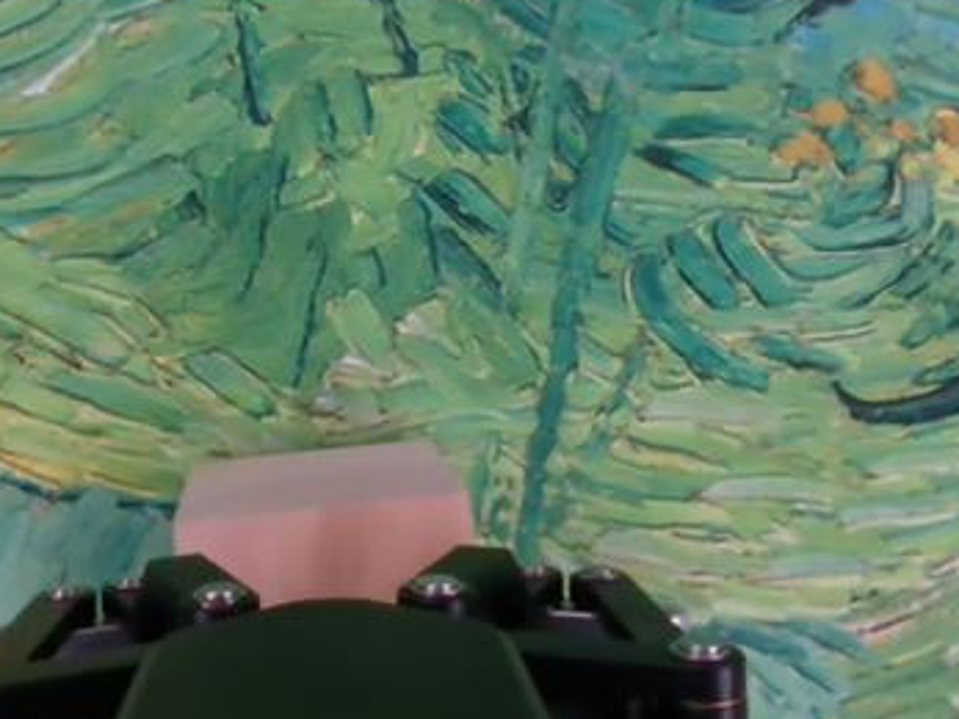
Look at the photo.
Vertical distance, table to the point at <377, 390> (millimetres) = 0
